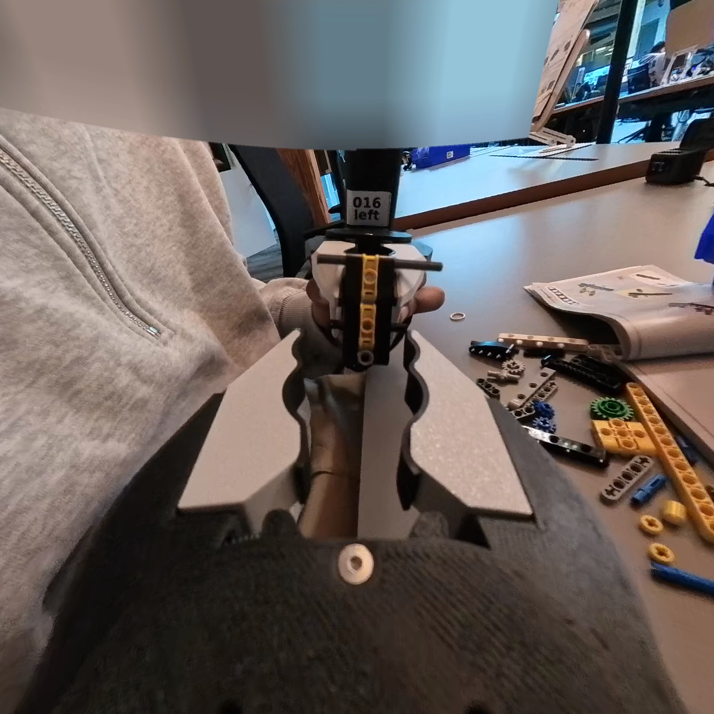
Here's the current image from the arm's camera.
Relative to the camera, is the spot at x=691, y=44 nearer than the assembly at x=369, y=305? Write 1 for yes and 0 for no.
0
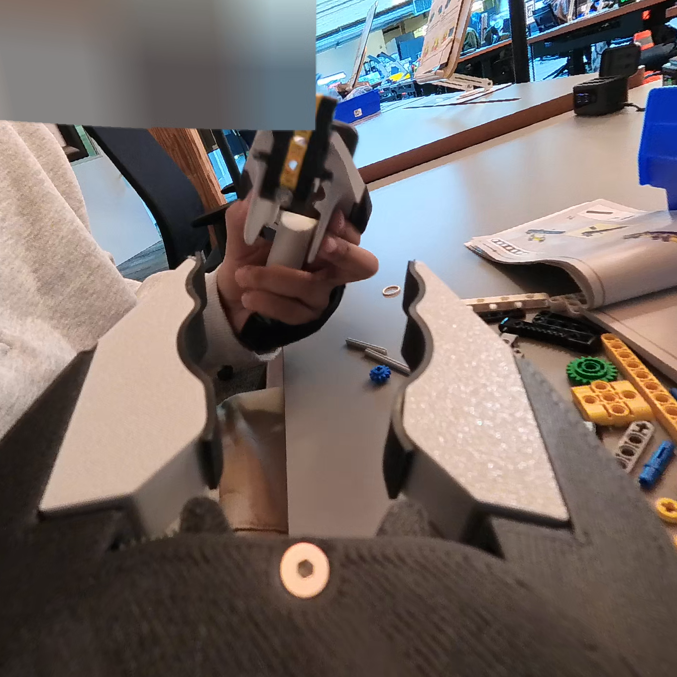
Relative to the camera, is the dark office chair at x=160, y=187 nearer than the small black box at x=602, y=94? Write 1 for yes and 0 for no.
0
